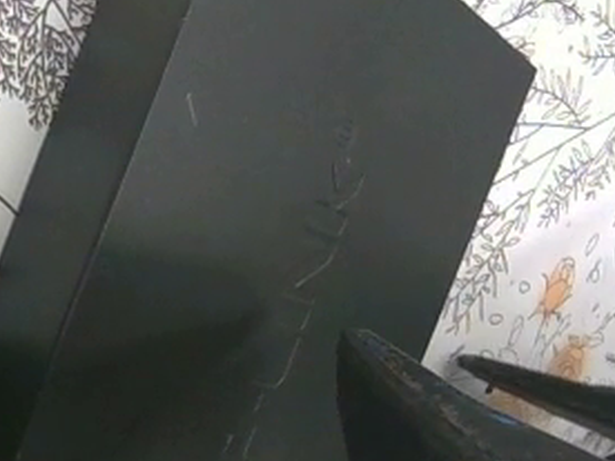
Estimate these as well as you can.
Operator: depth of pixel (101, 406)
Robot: Roughly 13.9 centimeters.
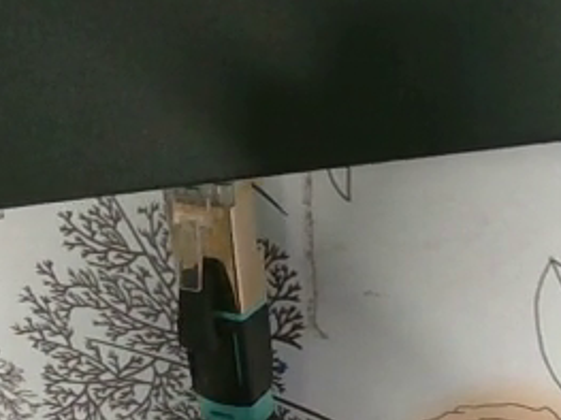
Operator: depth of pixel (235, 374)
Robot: Roughly 12.8 centimeters.
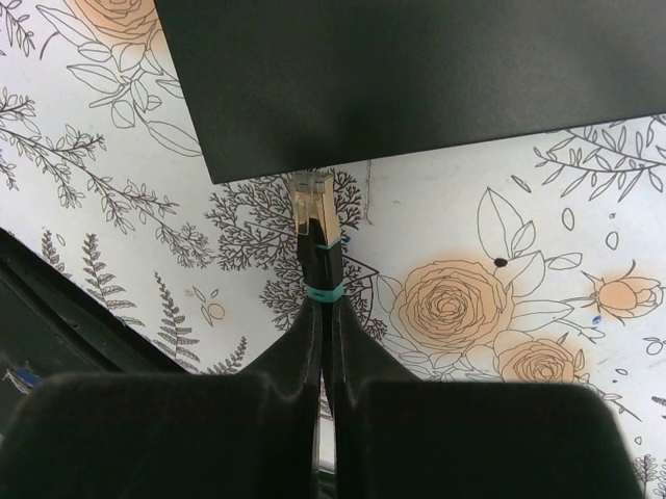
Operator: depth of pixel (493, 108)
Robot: Roughly 9.3 centimeters.
